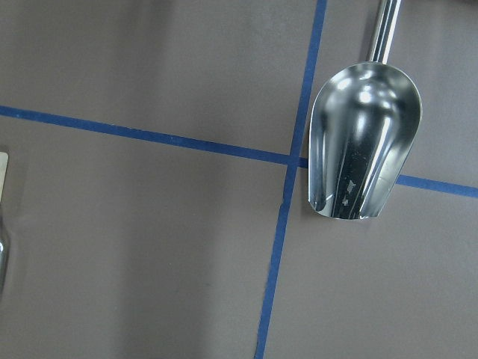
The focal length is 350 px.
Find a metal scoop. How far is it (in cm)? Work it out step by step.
Pixel: (365, 141)
Opposite edges: (319, 91), (417, 129)
Apparent span = √((417 − 319)² + (129 − 91)²) = 105 px
True span ≈ 9.5 cm
Depth = focal length × true span / apparent span = 350 × 9.5 / 105 = 31.7 cm
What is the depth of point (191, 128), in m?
0.353
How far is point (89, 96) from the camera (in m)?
0.355
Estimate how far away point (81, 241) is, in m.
0.353
